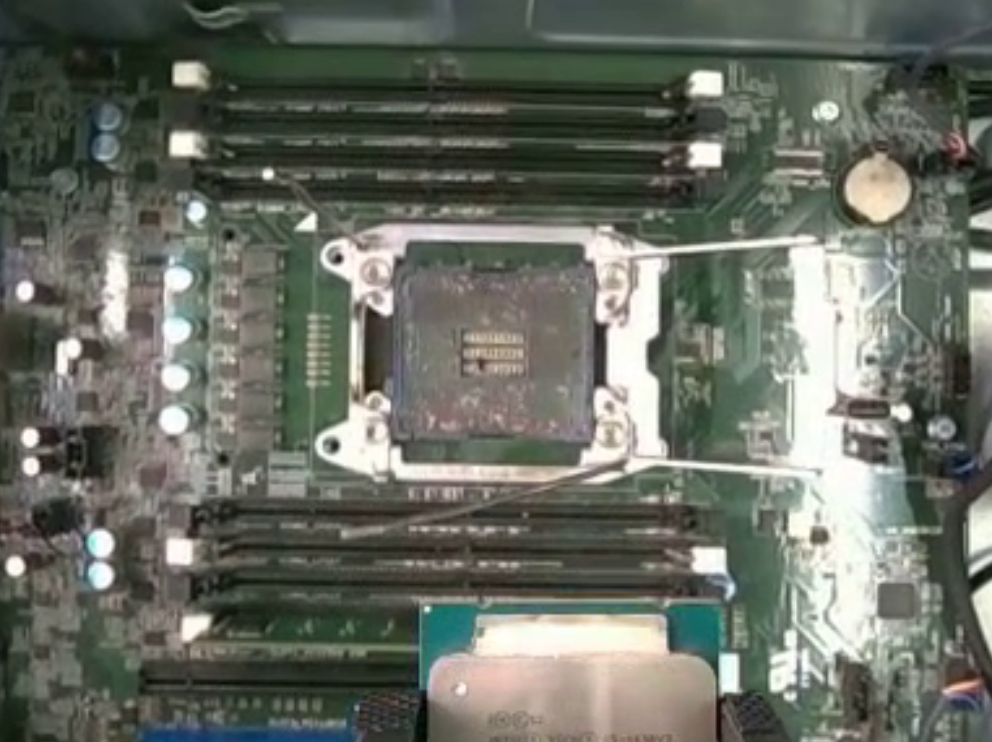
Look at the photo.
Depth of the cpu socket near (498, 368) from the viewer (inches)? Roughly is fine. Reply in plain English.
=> The distance between the lens and the cpu socket near (498, 368) is 12 inches.
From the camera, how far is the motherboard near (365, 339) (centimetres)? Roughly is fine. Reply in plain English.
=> In camera coordinates, the motherboard near (365, 339) has a depth of 30 centimetres.
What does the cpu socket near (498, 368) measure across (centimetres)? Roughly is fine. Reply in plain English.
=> The physical width of the cpu socket near (498, 368) comes out to 9 centimetres.
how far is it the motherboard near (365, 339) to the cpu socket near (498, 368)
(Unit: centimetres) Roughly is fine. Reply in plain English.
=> The motherboard near (365, 339) and the cpu socket near (498, 368) are 4 centimetres apart.
